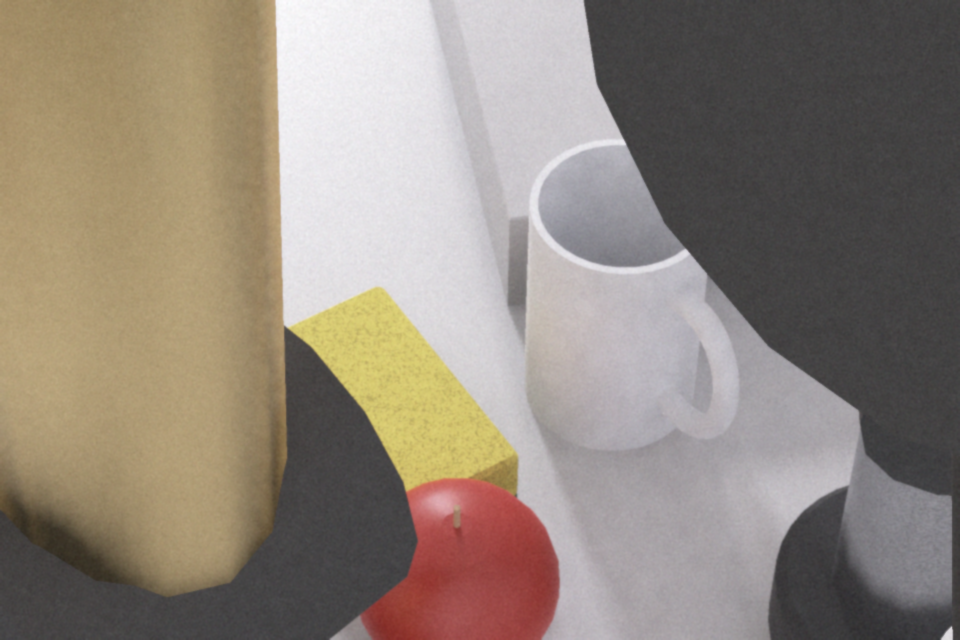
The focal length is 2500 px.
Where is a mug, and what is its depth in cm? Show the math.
Pixel: (616, 320)
Endpoints: (599, 141), (640, 446)
Apparent size = √((640 − 599)² + (446 − 141)²) = 308 px
True size ≈ 12.4 cm
Depth = focal length × true size / apparent size = 2500 × 12.4 / 308 = 100.6 cm
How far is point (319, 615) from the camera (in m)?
0.73
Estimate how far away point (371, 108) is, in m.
1.11
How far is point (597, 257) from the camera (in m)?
1.00
